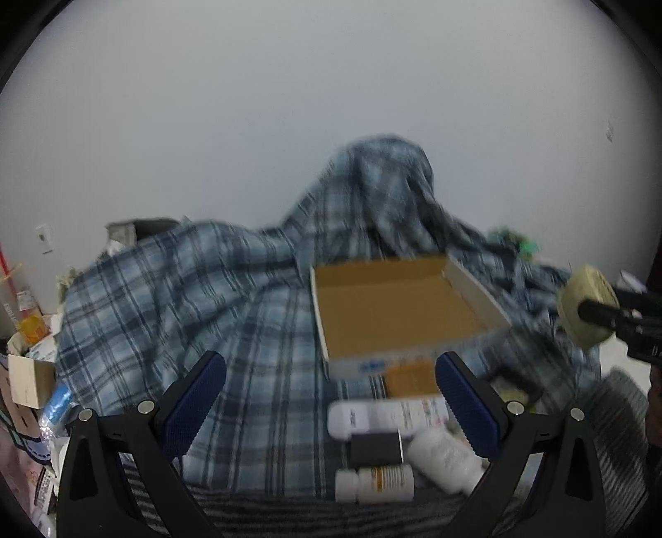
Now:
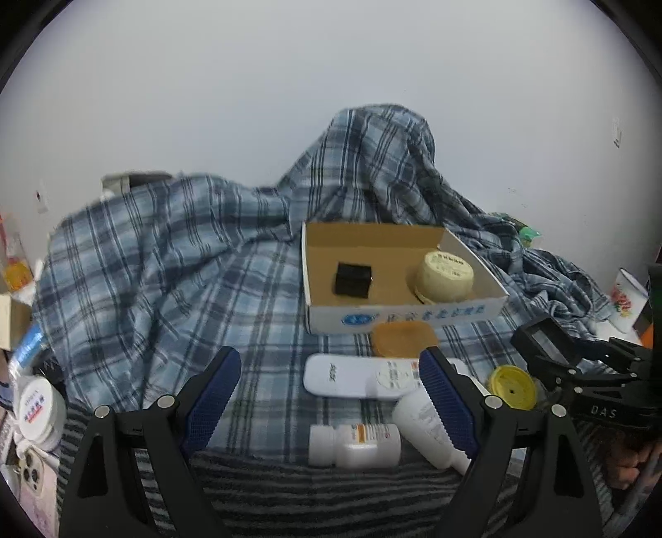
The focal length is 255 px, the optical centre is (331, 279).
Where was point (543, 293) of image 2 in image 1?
[545, 313]
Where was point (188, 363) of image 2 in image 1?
[220, 416]
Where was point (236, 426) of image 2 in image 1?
[271, 471]
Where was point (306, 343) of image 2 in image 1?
[326, 391]
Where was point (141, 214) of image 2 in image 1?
[152, 268]
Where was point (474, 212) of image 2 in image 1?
[475, 237]
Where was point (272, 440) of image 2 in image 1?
[304, 480]
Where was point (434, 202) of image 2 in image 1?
[436, 231]
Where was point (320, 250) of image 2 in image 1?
[330, 291]
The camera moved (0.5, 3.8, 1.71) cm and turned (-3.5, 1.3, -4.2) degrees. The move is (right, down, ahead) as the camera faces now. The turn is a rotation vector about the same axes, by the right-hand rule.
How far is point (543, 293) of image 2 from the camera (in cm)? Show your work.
In image 1: (545, 313)
Lens distortion: too large to triangulate
Depth: about 27.1 cm
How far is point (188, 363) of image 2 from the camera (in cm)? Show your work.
In image 1: (220, 416)
Lens distortion: too large to triangulate
Depth: about 19.4 cm
